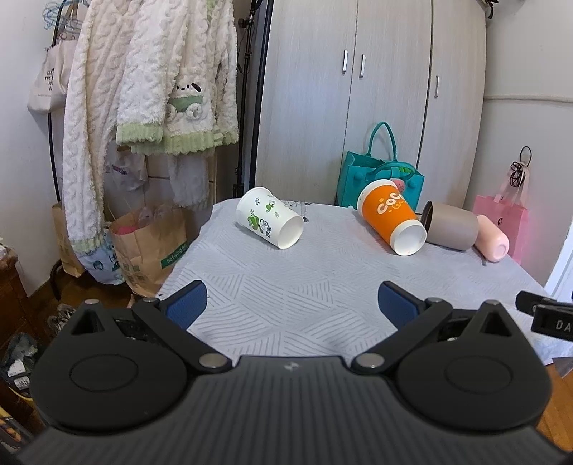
Tell me if the orange paper cup is farther away than the spot at pixel (x=509, y=209). Answer yes or no. If something is missing from the image, reply "N/A".

no

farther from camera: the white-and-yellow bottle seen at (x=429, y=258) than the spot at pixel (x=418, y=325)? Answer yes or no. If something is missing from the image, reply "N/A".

N/A

At which pixel can you see the pink cup, and how far away, in cm? If something is missing from the image, reply "N/A".

(x=492, y=237), 38.8 cm

I'd like the distance from the camera to the spot at pixel (x=125, y=279). Answer in cm.

~90.5 cm

